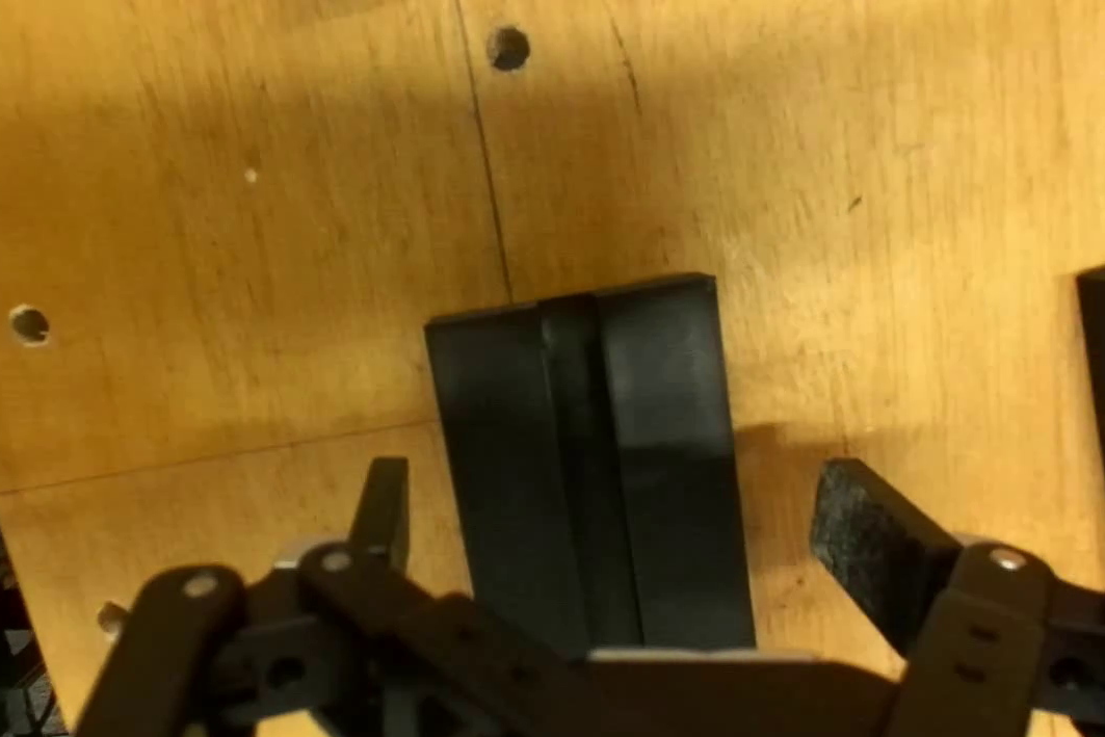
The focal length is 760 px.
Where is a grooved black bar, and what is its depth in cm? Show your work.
Position in the image: (659, 315)
Edges: (621, 473), (734, 459)
Size in pixels = sqrt((734 - 621)**2 + (473 - 459)**2) = 114 px
Physical size ~ 2.4 cm
Distance = focal length * physical size / size in pixels = 760 * 2.4 / 114 = 16.0 cm
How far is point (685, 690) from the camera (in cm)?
8.7
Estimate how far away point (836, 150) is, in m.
0.167
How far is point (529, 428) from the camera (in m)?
0.166
